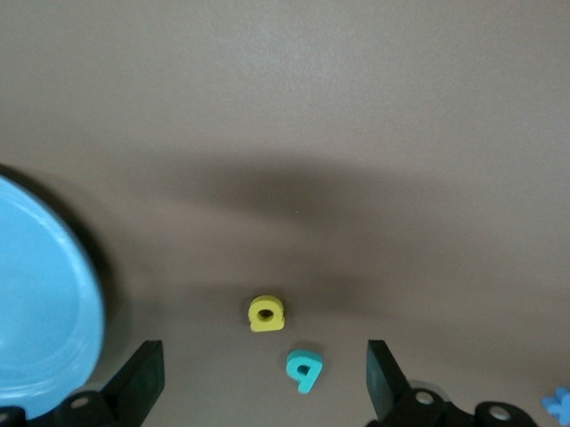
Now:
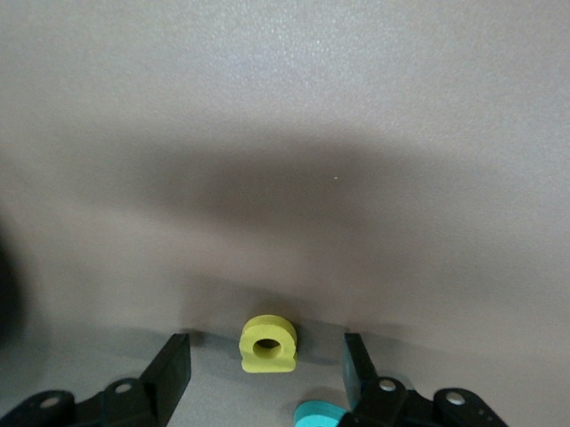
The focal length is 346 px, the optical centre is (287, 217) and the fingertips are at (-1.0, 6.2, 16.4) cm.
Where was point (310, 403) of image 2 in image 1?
[296, 351]
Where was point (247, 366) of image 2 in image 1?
[253, 327]
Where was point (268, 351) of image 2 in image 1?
[266, 317]
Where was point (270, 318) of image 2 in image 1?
[266, 296]
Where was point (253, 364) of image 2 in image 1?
[257, 326]
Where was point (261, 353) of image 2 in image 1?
[262, 318]
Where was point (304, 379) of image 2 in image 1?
[291, 335]
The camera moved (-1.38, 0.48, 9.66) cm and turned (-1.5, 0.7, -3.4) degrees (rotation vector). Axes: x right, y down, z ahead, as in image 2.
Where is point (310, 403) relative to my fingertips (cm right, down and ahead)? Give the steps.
In image 1: (296, 351)
Lens distortion: small
Corrected for the turn = (296, 351) rotated by (1.5, -0.7, 3.4) degrees = (284, 341)
Disparity in y = 341 - 403 = -62 px
Pixels from centre = 341 - 217 = 124 px
Depth = (focal length · move down - pixels from centre · move ahead) / disparity = (346 · 0.48 - 124 · 9.66) / (-62) = (166.08 - 1197.84) / (-62) = -1031.76 / (-62) = 16.6 cm
Right of the camera = (x - centre x) · depth / focal length = (310 - 287) · 16.6 / 346 = 1.1 cm
Down from the camera = (y - centre y) · depth / focal length = (403 - 217) · 16.6 / 346 = 8.9 cm
From the fingertips = (right, down, depth) - fingertips = (1.1, 8.9, 16.6) - (-1.0, 6.2, 16.4) = (2.1, 2.7, 0.2) cm
Would closing now pinch that exact spot? no
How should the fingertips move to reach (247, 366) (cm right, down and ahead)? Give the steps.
In image 1: (253, 327)
Lens distortion: small
Corrected for the turn = (253, 327) rotated by (1.5, -0.7, 3.4) degrees = (243, 315)
Disparity in y = 315 - 366 = -51 px
Pixels from centre = 315 - 217 = 98 px
Depth = (focal length · move down - pixels from centre · move ahead) / disparity = (346 · 0.48 - 98 · 9.66) / (-51) = (166.08 - 946.68) / (-51) = -780.6 / (-51) = 15.3 cm
Right of the camera = (x - centre x) · depth / focal length = (247 - 287) · 15.3 / 346 = -1.8 cm
Down from the camera = (y - centre y) · depth / focal length = (366 - 217) · 15.3 / 346 = 6.6 cm
From the fingertips = (right, down, depth) - fingertips = (-1.8, 6.6, 15.3) - (-1.0, 6.2, 16.4) = (-0.8, 0.4, -1.1) cm
Would closing now pinch that exact spot? yes
